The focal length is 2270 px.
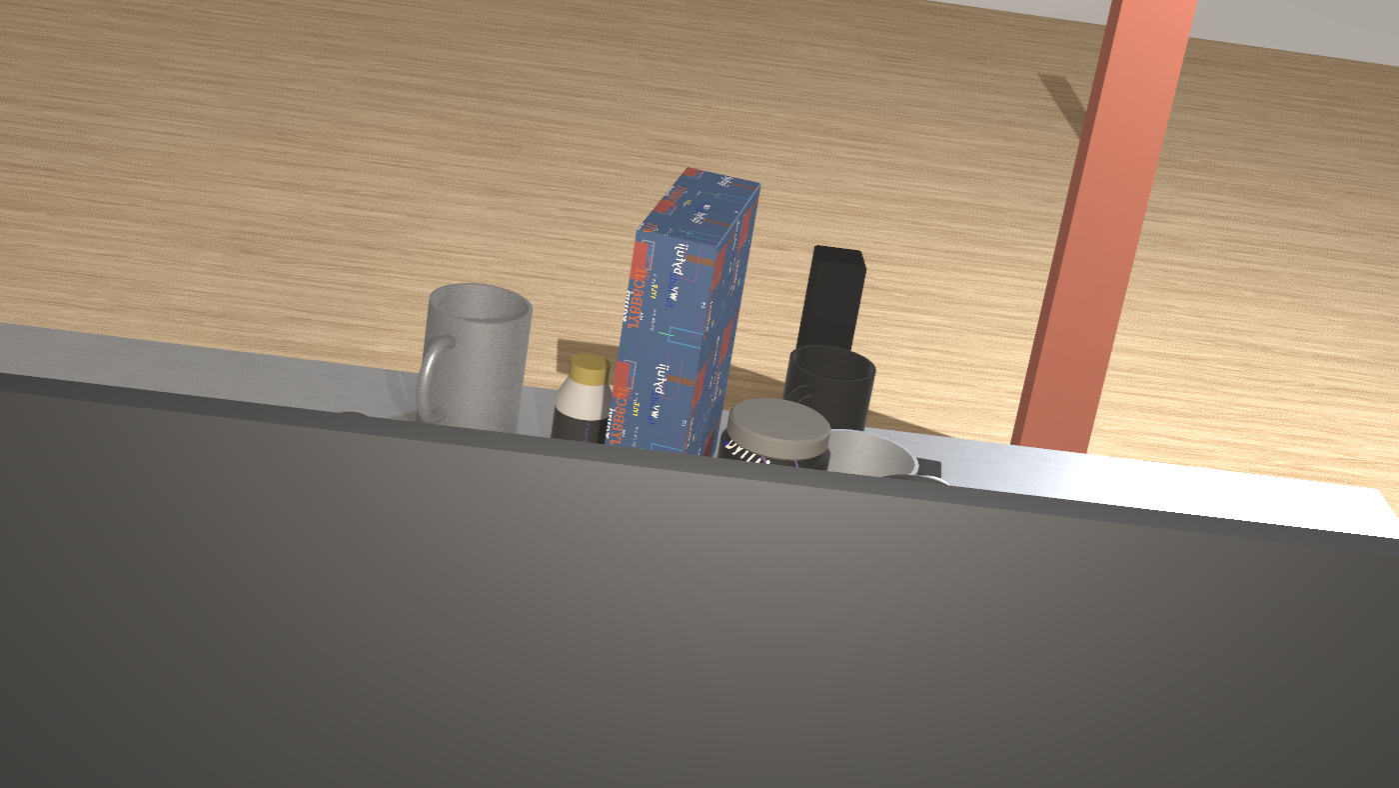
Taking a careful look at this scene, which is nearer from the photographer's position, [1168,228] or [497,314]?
[497,314]

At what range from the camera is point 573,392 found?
1.686 m

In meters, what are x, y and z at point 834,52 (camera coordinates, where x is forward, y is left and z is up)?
(5.504, -0.329, 0.828)

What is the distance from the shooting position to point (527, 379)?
11.406ft

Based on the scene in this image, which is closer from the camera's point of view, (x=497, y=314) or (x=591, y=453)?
(x=591, y=453)

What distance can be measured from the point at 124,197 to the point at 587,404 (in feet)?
7.984

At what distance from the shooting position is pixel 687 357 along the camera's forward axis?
1606 millimetres

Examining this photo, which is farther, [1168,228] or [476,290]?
[1168,228]

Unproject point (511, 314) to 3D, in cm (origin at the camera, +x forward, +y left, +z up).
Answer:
(177.0, 14.7, 6.2)

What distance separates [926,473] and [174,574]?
78.8 centimetres

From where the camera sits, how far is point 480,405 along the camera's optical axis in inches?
68.02

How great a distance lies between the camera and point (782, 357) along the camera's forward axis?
12.172 ft

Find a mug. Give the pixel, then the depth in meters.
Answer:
(474, 357), 1.710 meters

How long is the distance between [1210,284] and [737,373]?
1.197m

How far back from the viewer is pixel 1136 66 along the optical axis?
10.295 feet

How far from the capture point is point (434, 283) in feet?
12.376

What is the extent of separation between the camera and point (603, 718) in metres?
1.145

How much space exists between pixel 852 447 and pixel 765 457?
0.187 metres
